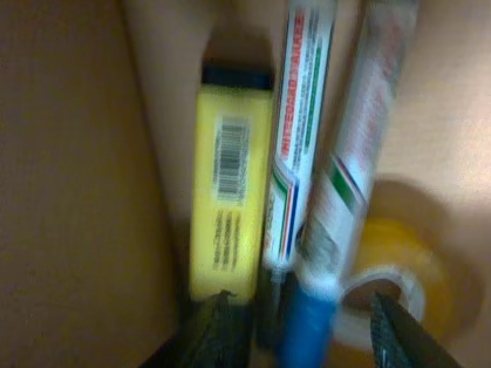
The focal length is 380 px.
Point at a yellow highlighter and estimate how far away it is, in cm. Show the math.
Location: (234, 96)
Edges: (193, 217), (262, 221)
Size in pixels = √((262 − 193)² + (221 − 217)²) = 69 px
True size ≈ 2.4 cm
Depth = focal length × true size / size in pixels = 380 × 2.4 / 69 = 13.2 cm
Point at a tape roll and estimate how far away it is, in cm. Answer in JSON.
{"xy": [396, 260], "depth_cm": 13.7}
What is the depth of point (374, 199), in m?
0.15
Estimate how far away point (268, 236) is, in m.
0.14
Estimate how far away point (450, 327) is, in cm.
16.3
